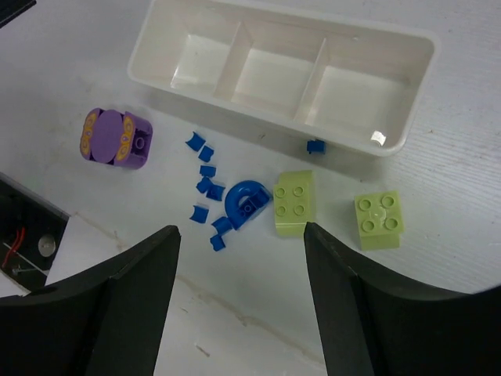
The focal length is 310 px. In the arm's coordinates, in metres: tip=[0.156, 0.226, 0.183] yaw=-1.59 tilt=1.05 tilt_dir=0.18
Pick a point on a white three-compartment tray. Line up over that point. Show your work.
White three-compartment tray: at (331, 78)
Spot straight below the gripper: (296, 232)
Gap right in the picture ≈ 0.035 m
Gap up in the picture ≈ 0.149 m
Picture right, in the arm's axes = (cos(yaw), sin(yaw)) = (cos(-1.59), sin(-1.59)) = (-0.019, -1.000)
Picture up, in the arm's axes = (-sin(yaw), cos(yaw)) = (1.000, -0.019)
Move = gap right × picture right + gap up × picture up = 0.035 × (-0.019, -1.000) + 0.149 × (1.000, -0.019) = (0.148, -0.038) m
New position = tip + move = (0.156, 0.226) + (0.148, -0.038) = (0.304, 0.188) m
Distance to move = √(0.148² + (-0.038)²) = 0.153 m
Already lined up (within 0.02 m)? 0.153 ≥ 0.02, so no
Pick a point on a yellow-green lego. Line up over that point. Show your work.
Yellow-green lego: at (380, 221)
Spot straight below the gripper: (296, 232)
Gap right in the picture ≈ 0.068 m
Gap up in the picture ≈ 0.007 m
Picture right, in the arm's axes = (cos(yaw), sin(yaw)) = (cos(-1.59), sin(-1.59)) = (-0.019, -1.000)
Picture up, in the arm's axes = (-sin(yaw), cos(yaw)) = (1.000, -0.019)
Move = gap right × picture right + gap up × picture up = 0.068 × (-0.019, -1.000) + 0.007 × (1.000, -0.019) = (0.006, -0.068) m
New position = tip + move = (0.156, 0.226) + (0.006, -0.068) = (0.162, 0.158) m
Distance to move = √(0.006² + (-0.068)²) = 0.068 m
Already lined up (within 0.02 m)? 0.068 ≥ 0.02, so no
